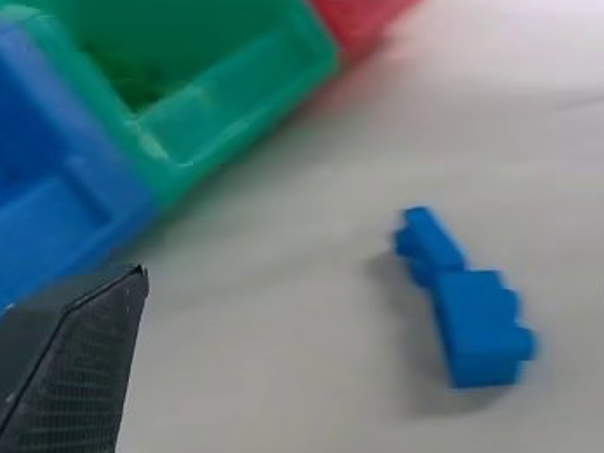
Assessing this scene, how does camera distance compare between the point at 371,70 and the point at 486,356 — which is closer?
the point at 486,356

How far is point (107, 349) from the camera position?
8.6cm

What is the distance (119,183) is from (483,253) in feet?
0.39

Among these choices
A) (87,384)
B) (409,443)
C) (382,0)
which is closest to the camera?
(87,384)

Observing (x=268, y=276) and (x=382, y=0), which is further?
(x=382, y=0)

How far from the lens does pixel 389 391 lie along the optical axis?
0.19m

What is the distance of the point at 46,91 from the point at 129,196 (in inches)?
1.48

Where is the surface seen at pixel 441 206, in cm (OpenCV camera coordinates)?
(5.2, -0.7, 25.5)

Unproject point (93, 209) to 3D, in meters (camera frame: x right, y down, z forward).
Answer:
(-0.060, -0.005, 0.199)

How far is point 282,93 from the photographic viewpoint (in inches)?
10.43

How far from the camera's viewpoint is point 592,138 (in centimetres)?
28.9

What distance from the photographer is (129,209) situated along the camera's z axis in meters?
0.20

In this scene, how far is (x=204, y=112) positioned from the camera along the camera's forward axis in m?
0.24

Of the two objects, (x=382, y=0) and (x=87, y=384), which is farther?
(x=382, y=0)

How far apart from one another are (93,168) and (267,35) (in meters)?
0.10

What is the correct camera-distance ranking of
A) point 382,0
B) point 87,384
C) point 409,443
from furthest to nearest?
point 382,0 > point 409,443 > point 87,384

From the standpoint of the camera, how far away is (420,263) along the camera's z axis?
220mm

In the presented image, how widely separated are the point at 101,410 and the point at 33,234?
0.372ft

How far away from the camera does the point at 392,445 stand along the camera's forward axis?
6.81 inches

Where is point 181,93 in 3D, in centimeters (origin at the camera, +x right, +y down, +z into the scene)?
(-4.0, -4.5, 23.5)

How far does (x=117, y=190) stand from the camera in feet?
0.67

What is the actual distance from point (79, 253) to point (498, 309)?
11.8 centimetres

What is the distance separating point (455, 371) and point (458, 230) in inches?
2.79
